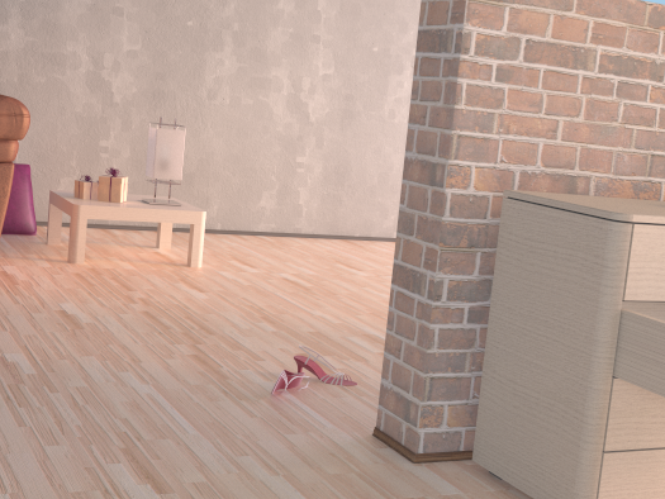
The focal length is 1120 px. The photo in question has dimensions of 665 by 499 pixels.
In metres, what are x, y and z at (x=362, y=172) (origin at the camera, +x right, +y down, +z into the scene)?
(0.17, -0.43, 6.32)

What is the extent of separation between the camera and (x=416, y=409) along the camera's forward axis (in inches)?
96.0

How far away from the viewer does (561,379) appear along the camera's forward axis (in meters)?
2.13

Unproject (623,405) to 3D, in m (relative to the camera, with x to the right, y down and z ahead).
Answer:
(0.54, 0.29, 2.06)

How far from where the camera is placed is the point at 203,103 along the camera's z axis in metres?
5.90

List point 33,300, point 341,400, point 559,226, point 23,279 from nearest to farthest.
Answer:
point 559,226 < point 341,400 < point 33,300 < point 23,279

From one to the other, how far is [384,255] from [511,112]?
11.3ft

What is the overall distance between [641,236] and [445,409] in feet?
2.14

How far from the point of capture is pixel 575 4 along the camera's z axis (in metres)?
2.41

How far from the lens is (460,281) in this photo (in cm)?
241

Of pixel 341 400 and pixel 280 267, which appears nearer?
pixel 341 400

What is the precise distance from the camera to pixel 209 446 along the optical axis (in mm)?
2430

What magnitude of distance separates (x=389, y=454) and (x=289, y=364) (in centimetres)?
81

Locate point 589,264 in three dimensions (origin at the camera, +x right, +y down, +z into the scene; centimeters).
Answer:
(48, 3, 207)

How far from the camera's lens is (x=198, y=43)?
230 inches

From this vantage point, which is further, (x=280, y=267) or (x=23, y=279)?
(x=280, y=267)

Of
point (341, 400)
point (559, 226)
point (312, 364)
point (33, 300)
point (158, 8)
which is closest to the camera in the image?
point (559, 226)

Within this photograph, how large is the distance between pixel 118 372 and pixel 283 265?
7.20ft

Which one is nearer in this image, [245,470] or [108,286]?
[245,470]

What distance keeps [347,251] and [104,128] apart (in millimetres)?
1357

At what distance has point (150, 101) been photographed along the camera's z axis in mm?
5787

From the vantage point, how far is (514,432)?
7.46 feet

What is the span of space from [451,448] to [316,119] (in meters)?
3.88
